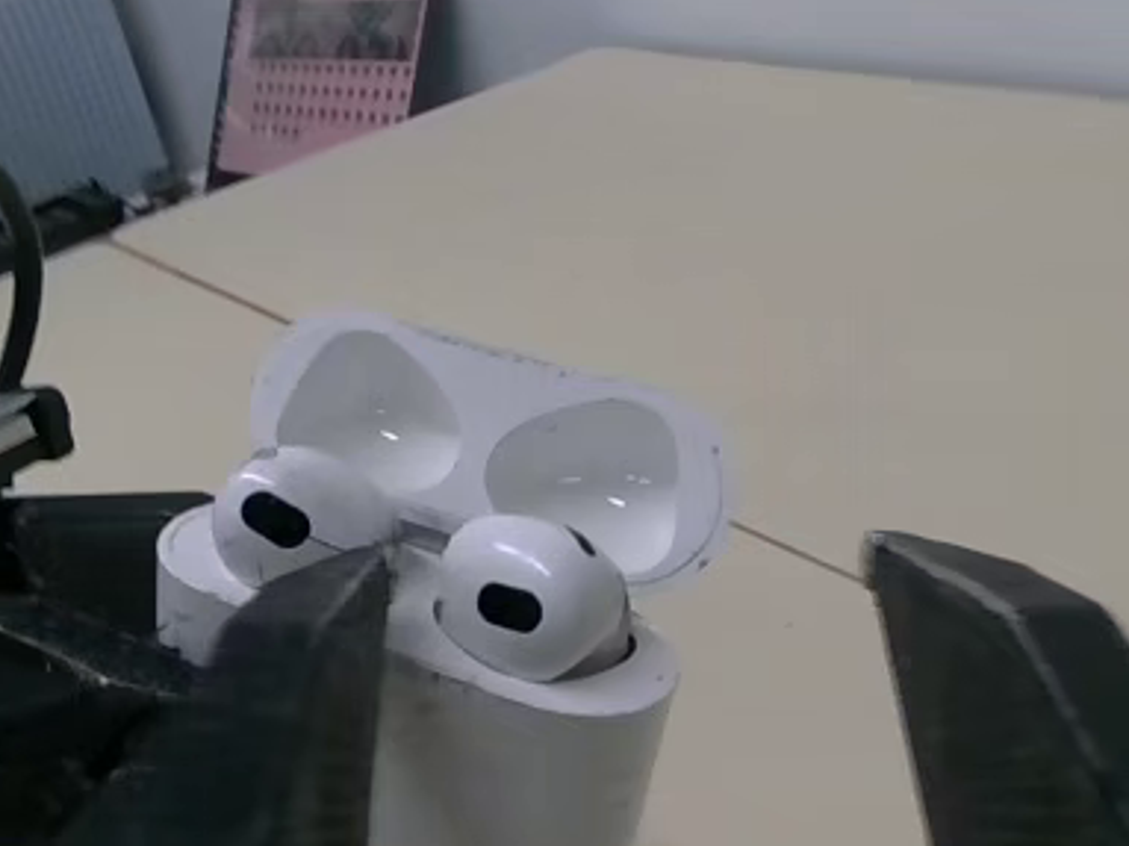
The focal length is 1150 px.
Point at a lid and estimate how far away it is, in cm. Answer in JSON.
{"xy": [464, 428], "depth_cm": 11.4}
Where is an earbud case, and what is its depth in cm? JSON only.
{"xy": [511, 782], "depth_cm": 10.3}
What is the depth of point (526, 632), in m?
0.100
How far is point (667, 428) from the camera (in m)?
0.111
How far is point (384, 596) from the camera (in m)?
0.103
